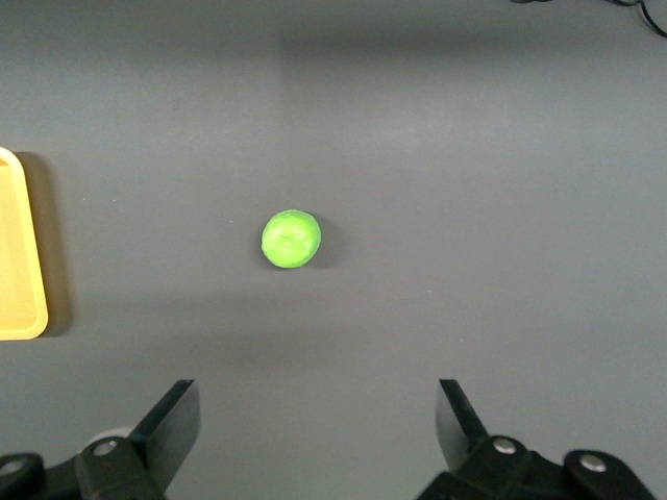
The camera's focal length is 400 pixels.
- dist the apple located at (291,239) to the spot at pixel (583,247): 41 centimeters
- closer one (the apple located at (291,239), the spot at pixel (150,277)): the apple located at (291,239)
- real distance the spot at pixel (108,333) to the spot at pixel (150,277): 11 centimeters
